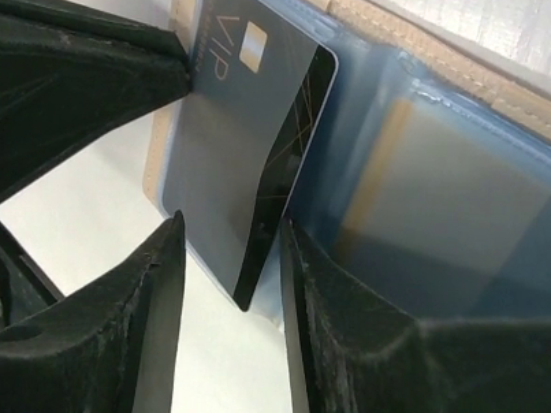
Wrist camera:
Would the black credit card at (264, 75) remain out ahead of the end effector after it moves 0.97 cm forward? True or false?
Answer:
True.
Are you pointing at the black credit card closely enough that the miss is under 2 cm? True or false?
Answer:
False.
